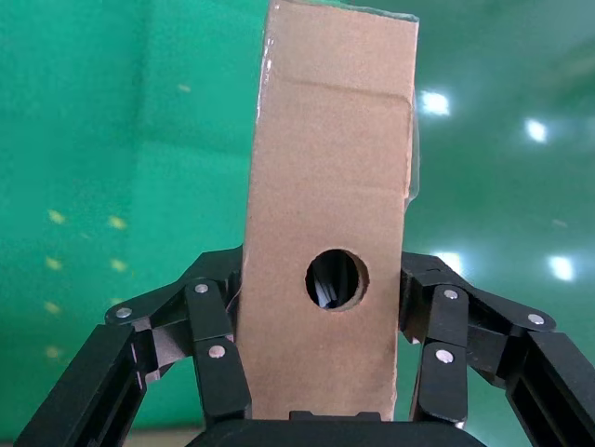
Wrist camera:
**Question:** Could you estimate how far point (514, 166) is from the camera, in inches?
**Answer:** 33.3 inches.

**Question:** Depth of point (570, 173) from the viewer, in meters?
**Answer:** 0.897 meters.

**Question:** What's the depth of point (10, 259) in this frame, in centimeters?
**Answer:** 48.6 centimeters.

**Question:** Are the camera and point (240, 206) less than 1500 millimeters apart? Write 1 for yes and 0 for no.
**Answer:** 1

